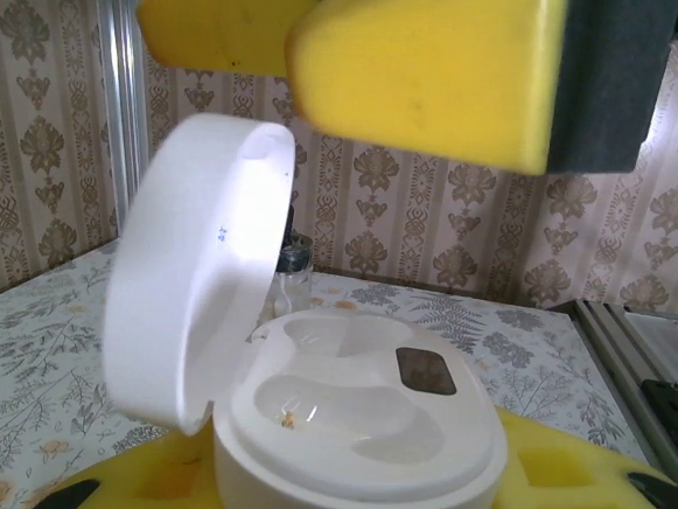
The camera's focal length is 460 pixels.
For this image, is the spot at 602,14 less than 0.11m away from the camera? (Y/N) Y
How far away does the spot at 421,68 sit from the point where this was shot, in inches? 2.4
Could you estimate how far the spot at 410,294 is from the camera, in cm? 64.7
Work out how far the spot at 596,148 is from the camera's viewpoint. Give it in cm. 7.4
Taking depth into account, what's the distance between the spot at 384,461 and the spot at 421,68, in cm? 5.0
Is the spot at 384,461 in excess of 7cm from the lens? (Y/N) N
